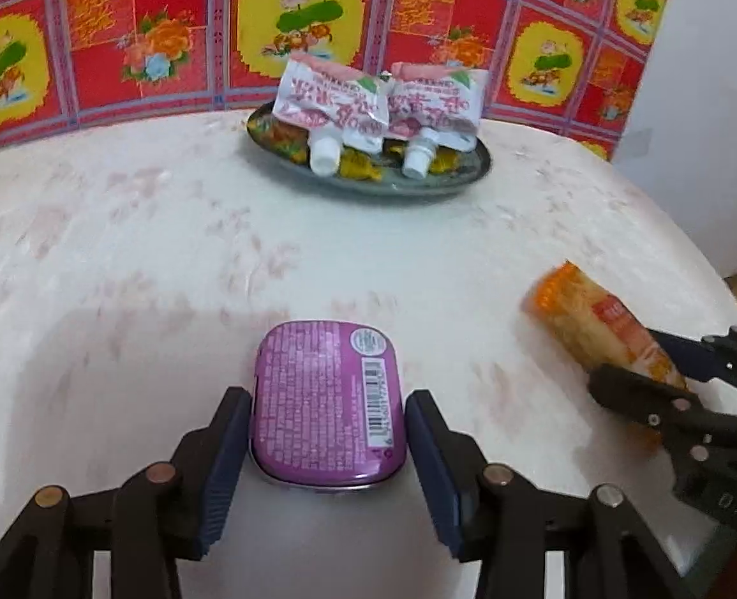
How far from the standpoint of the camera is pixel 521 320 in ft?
0.588

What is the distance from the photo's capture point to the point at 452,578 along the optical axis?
98 millimetres

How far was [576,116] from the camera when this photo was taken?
0.443 metres

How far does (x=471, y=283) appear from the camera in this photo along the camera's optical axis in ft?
0.626

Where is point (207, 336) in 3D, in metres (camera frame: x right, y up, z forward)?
(-0.063, -0.015, 0.144)

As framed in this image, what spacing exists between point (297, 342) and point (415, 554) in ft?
0.265

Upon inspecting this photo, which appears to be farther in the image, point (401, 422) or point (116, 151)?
point (116, 151)

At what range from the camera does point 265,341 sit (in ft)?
0.428

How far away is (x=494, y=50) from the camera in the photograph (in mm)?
348

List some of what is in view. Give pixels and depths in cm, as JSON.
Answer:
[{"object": "counter", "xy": [119, 258], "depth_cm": 16.3}, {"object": "orange packet", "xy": [597, 322], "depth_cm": 15.5}, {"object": "purple tin", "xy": [326, 405], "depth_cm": 11.3}]

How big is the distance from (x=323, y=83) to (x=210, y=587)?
244mm

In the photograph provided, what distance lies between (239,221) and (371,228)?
0.070 m

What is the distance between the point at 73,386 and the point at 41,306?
0.053 meters

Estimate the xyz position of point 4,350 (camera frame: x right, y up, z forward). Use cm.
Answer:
(-15.6, -2.3, 11.3)

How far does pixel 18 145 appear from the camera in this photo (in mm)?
231

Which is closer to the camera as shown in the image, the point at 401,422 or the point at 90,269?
the point at 401,422

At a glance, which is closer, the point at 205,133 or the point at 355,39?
the point at 205,133

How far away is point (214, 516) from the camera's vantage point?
0.237 ft
